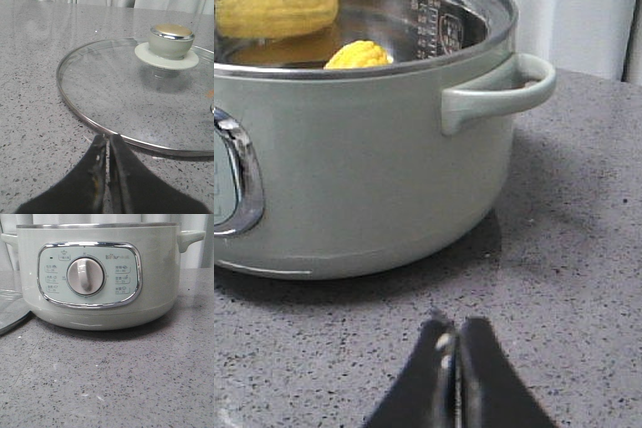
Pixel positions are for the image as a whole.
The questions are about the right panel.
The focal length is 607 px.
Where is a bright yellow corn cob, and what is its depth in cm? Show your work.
Position in the image: (357, 56)
Edges: (332, 56), (387, 51)
Apparent size = √((387 - 332)² + (56 - 51)²) = 55 px
Actual size ≈ 3.9 cm
Distance from the camera = focal length · actual size / apparent size = 607 · 3.9 / 55 = 43.0 cm
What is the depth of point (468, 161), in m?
0.33
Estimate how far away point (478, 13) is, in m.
0.40
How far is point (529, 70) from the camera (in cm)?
33.9
